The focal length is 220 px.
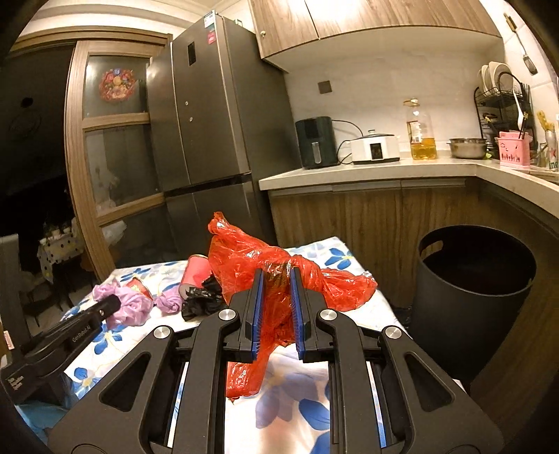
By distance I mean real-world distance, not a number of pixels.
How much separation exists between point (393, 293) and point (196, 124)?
1.27m

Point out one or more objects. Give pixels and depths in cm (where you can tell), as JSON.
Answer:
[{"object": "purple bag", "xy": [130, 308], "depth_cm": 17.7}, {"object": "kitchen counter", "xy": [384, 172], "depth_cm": 73.7}, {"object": "red plastic bag", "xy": [265, 258], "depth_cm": 13.1}, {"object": "black trash bin", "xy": [471, 290]}]

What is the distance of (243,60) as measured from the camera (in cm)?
88.0

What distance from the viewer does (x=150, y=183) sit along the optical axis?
129.8 cm

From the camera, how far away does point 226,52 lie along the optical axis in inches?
30.41

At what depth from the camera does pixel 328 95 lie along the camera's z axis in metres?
1.21

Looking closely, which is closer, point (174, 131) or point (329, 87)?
point (174, 131)

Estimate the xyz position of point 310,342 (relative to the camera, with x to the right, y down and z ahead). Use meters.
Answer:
(0.012, 0.042, 0.066)

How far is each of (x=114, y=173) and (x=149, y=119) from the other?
0.45 metres

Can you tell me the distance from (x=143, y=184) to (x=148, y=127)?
419mm

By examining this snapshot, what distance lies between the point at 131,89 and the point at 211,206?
1122 mm

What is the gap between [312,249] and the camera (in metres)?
0.55

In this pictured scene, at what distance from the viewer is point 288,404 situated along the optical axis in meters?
0.16

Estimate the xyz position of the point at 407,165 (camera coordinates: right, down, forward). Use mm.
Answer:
(497, -217, 683)

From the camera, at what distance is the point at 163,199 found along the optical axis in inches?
52.17

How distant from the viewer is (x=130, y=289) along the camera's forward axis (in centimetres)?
19.7

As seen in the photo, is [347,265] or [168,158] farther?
[168,158]

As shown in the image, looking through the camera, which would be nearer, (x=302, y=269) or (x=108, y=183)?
(x=302, y=269)
